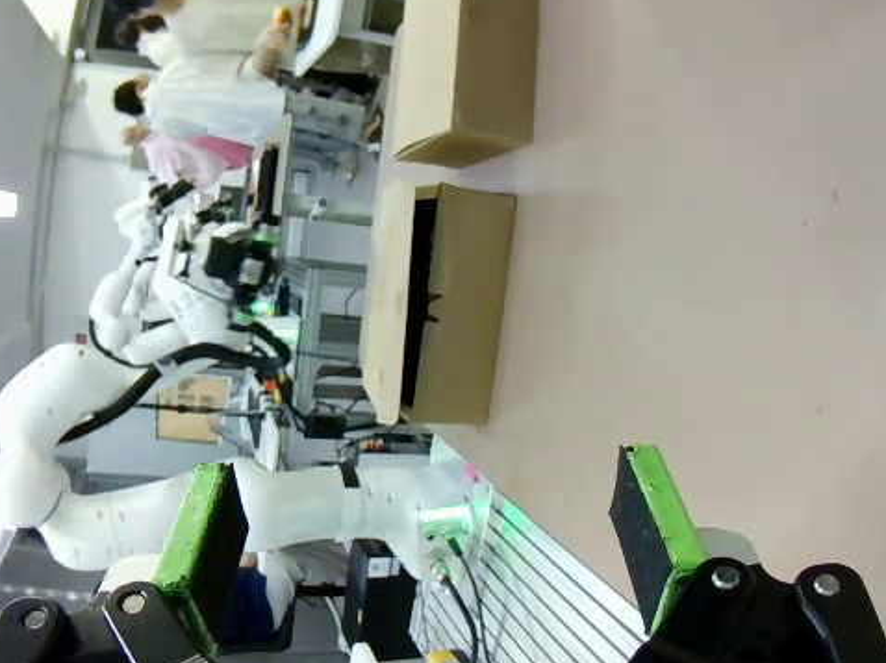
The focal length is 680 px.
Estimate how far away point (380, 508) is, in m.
0.95
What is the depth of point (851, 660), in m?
0.07
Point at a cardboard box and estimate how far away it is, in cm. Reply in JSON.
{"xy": [442, 237], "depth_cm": 65.1}
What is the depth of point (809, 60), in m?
0.32
